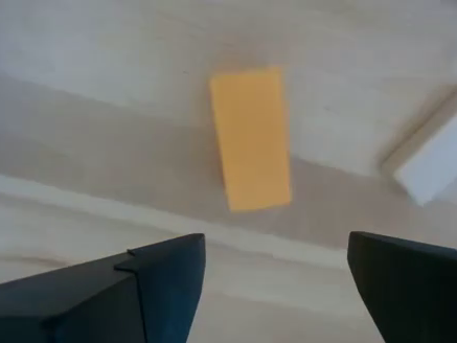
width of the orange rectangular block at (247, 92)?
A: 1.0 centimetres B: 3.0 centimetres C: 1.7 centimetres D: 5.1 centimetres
B: 3.0 centimetres
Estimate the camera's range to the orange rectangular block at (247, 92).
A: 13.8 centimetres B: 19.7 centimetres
A: 13.8 centimetres
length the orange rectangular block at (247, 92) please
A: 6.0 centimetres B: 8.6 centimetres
A: 6.0 centimetres
